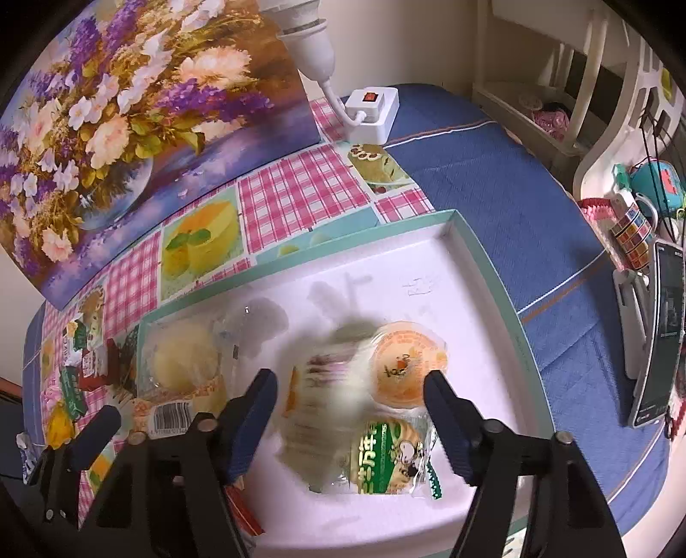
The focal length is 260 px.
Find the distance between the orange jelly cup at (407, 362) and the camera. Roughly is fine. 14 centimeters.
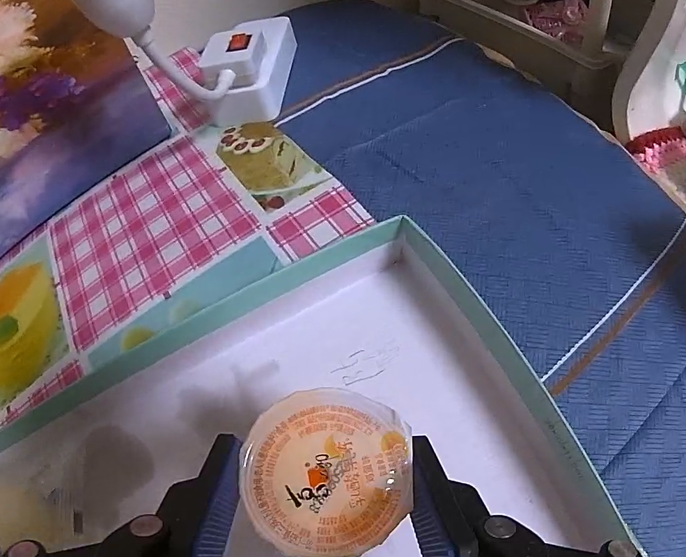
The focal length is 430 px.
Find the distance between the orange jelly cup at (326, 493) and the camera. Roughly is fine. 10 centimeters.
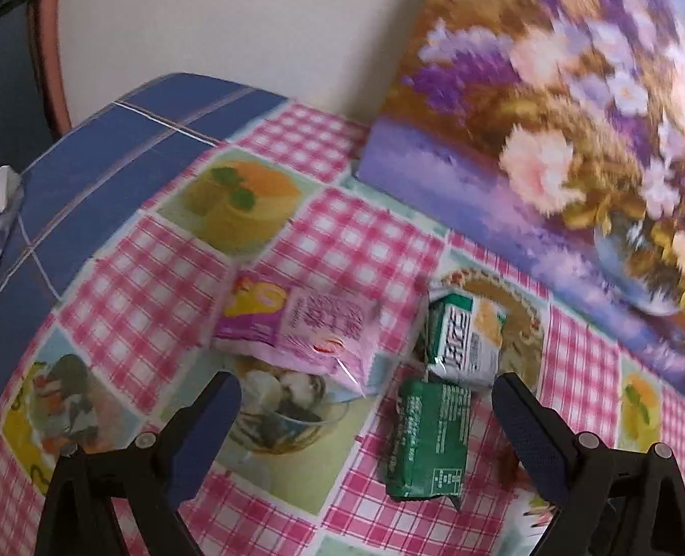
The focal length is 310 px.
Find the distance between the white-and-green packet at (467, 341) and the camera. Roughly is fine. 19 centimeters.
